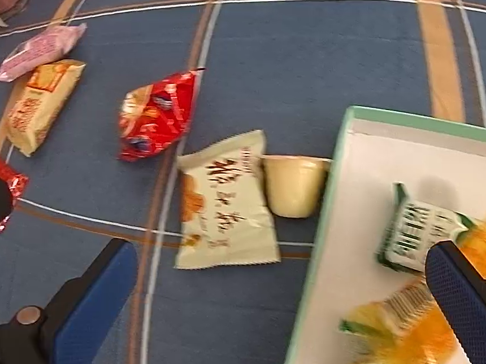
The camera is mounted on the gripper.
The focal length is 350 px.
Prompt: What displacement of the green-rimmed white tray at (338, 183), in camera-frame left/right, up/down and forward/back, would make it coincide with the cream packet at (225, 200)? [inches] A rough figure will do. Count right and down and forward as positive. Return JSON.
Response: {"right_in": -3, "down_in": 0, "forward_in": 0}

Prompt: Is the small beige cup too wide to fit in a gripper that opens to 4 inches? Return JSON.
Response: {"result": false}

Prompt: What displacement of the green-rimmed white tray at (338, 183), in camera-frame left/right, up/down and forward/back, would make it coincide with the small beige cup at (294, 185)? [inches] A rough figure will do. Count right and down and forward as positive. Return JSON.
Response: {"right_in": -1, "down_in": 0, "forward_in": 0}

